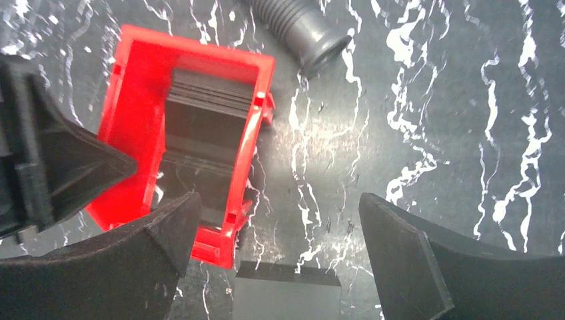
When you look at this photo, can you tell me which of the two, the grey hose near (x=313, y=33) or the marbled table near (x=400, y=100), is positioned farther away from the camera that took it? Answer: marbled table
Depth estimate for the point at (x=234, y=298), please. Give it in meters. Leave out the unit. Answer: 0.266
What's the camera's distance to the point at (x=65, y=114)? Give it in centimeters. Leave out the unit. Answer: 29.9
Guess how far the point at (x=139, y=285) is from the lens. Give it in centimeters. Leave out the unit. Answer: 8.6
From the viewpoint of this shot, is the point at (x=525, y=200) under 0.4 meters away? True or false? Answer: true
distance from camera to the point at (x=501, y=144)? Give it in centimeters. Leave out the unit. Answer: 28.6
